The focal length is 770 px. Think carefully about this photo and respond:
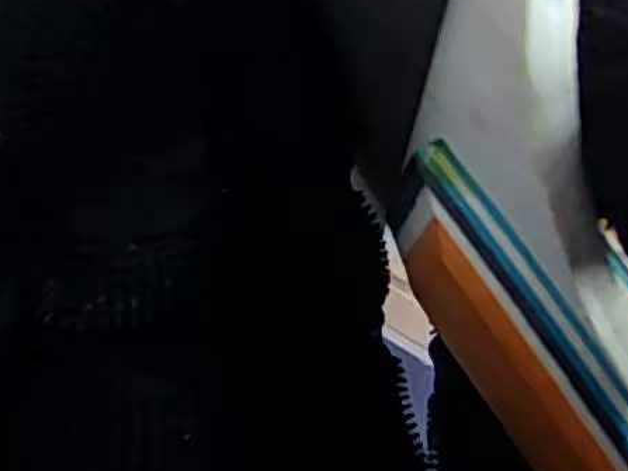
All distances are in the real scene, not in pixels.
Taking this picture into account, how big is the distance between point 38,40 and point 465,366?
0.07 meters

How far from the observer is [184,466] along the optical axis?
0.08 metres

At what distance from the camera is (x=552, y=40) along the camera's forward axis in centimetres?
7.0

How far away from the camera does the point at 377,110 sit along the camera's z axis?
9.9 cm

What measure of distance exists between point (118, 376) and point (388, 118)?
0.146 feet

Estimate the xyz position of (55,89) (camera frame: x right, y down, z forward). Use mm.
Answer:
(-28, -16, 83)

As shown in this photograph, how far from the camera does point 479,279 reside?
95 millimetres

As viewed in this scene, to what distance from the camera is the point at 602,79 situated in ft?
0.26

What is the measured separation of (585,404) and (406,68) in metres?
0.04

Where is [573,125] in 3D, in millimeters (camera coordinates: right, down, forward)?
(26, -11, 77)

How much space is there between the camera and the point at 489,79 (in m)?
0.08

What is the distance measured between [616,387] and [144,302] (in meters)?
0.05

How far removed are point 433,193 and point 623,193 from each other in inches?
1.02

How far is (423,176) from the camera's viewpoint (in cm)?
9.6

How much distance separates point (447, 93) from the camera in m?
0.08

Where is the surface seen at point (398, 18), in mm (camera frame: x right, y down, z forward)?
(10, -25, 86)

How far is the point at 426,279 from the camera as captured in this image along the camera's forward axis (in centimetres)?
10.4
